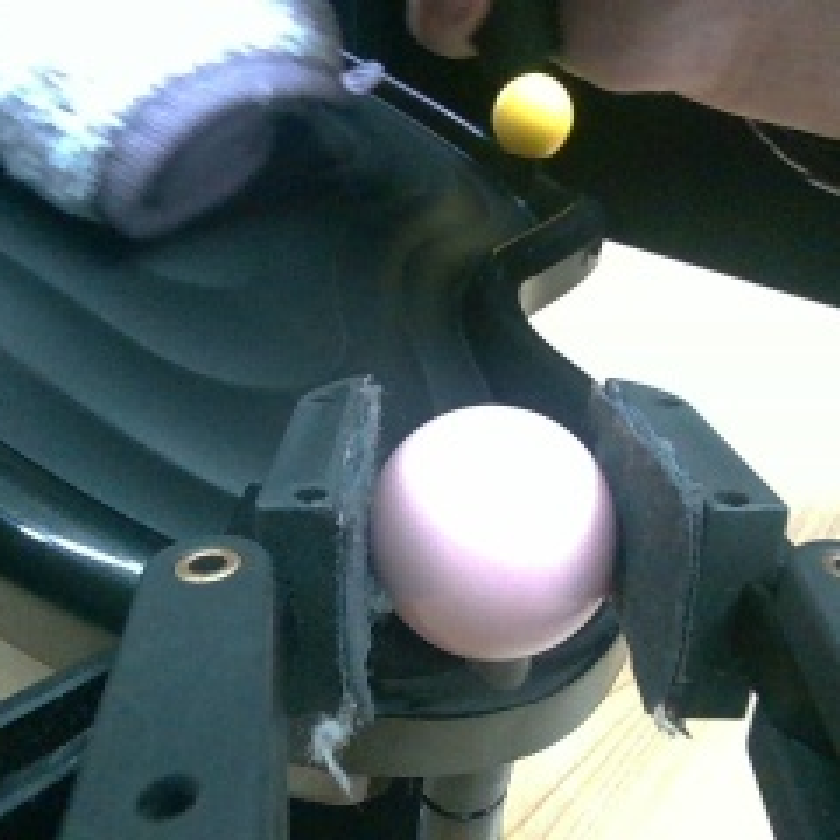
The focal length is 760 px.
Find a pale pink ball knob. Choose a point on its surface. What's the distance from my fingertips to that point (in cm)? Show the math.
Where the fingertips would meet: pixel (481, 471), depth ≈ 11.4 cm
Pale pink ball knob: pixel (491, 516), depth ≈ 8.4 cm
Forward = object depth - fingertip depth = 8.4 - 11.4 = -3.0 cm
Right of the fingertips ≈ -0.1 cm
Down from the fingertips ≈ 0.3 cm
Distance = √(forward² + right² + down²) = √((-3.0)² + (-0.1)² + 0.3²) = 3.0 cm
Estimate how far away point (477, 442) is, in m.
0.090
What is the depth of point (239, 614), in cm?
6.4
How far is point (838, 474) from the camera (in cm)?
33.9
